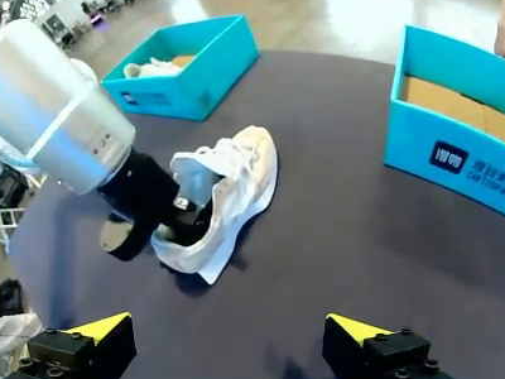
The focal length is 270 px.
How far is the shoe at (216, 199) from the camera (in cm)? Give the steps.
Actual size ≈ 21.4 cm
Opposite edges: (198, 273), (232, 138)
Size in the image = sqrt((232 - 198)^2 + (273 - 138)^2) = 139 px
Distance from the camera = focal length * actual size / size in the image = 270 * 21.4 / 139 = 41.6 cm
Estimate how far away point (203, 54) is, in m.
0.511
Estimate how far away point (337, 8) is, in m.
2.127
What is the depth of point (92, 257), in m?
0.540
